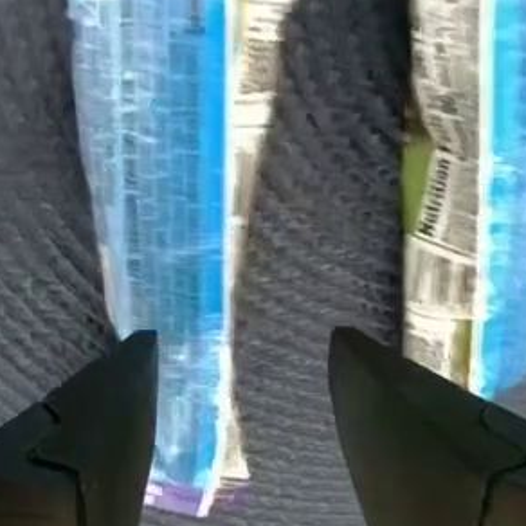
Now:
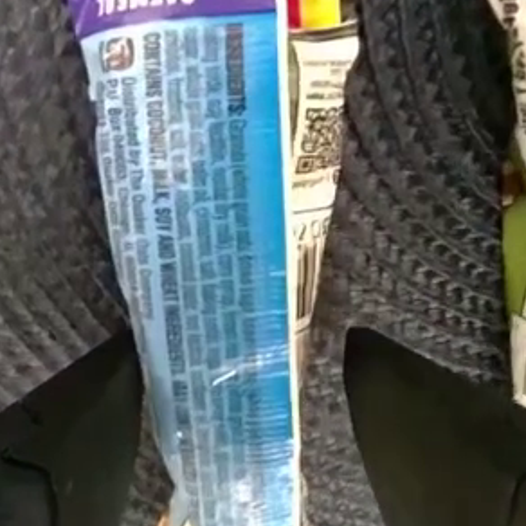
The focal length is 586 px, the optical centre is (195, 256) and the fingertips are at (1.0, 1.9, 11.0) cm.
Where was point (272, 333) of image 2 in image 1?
[212, 222]
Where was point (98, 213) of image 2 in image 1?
[70, 123]
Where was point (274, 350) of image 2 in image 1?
[213, 236]
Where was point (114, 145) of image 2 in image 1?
[89, 57]
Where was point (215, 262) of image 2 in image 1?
[168, 159]
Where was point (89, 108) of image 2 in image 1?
[68, 26]
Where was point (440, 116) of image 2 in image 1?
[358, 63]
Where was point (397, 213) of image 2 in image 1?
[320, 143]
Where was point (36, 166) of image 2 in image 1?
[20, 78]
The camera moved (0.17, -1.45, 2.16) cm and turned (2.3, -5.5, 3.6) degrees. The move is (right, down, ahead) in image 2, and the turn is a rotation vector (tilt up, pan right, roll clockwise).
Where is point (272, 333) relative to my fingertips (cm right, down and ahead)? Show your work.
Same point in image 1: (212, 222)
Lens distortion: small
Corrected for the turn = (212, 222) rotated by (-2.3, 5.5, -3.6) degrees = (267, 243)
Shift in y = 243 - 333 = -90 px
Pixels from centre = 243 - 256 = -13 px
Depth = (focal length * move down - pixels from centre * move ahead) / shift = (586 * (-1.45) - (-13) * 2.16) / (-90) = (-849.7 - (-28.08)) / (-90) = -821.62 / (-90) = 9.1 cm
Right of the camera = (x - centre x) * depth / focal length = (272 - 195) * 9.1 / 586 = 1.2 cm
Down from the camera = (y - centre y) * depth / focal length = (333 - 256) * 9.1 / 586 = 1.2 cm
Offset = (right, down, depth) - fingertips = (1.2, 1.2, 9.1) - (1.0, 1.9, 11.0) = (0.2, -0.7, -1.9) cm
Would closing now pinch that exact spot? maybe
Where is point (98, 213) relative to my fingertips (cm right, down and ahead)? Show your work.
Same point in image 1: (70, 123)
Lens distortion: small
Corrected for the turn = (70, 123) rotated by (-2.3, 5.5, -3.6) degrees = (121, 156)
Shift in y = 156 - 213 = -57 px
Pixels from centre = 156 - 256 = -100 px
Depth = (focal length * move down - pixels from centre * move ahead) / shift = (586 * (-1.45) - (-100) * 2.16) / (-57) = (-849.7 - (-216)) / (-57) = -633.7 / (-57) = 11.1 cm
Right of the camera = (x - centre x) * depth / focal length = (98 - 195) * 11.1 / 586 = -1.8 cm
Down from the camera = (y - centre y) * depth / focal length = (213 - 256) * 11.1 / 586 = -0.8 cm
Offset = (right, down, depth) - fingertips = (-1.8, -0.8, 11.1) - (1.0, 1.9, 11.0) = (-2.8, -2.7, 0.1) cm
Would closing now pinch that exact spot? no
